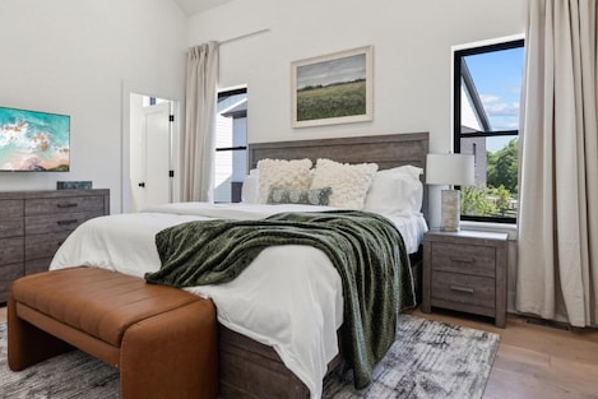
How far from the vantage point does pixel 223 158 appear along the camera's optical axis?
4915 millimetres

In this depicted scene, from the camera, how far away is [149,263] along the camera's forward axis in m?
2.10

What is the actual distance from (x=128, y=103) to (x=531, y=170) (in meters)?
3.91

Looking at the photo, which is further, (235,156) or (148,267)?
(235,156)

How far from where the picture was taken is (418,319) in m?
2.87

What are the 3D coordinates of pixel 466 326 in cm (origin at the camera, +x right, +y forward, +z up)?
(111, 275, -85)

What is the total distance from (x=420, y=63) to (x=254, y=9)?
6.78 feet

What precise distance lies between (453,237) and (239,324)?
1820 mm

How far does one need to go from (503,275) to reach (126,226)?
95.6 inches

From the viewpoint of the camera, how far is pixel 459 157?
9.46 ft

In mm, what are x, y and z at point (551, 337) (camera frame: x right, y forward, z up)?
(1597, 2639, -866)

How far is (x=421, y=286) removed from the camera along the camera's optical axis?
3.05 meters

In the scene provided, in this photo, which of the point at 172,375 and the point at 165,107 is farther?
the point at 165,107

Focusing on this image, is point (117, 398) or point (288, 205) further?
point (288, 205)

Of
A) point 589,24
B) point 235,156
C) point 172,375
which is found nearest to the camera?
point 172,375

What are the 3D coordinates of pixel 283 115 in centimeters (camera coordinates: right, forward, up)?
(-17, 419, 92)

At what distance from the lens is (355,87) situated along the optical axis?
3.72 metres

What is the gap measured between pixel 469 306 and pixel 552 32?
197 cm

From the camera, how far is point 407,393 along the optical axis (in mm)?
1916

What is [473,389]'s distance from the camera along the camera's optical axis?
6.45ft

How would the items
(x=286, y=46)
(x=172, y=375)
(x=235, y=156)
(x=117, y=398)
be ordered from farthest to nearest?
(x=235, y=156), (x=286, y=46), (x=117, y=398), (x=172, y=375)

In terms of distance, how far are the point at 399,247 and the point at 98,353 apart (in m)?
1.73

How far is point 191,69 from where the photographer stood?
15.7 feet
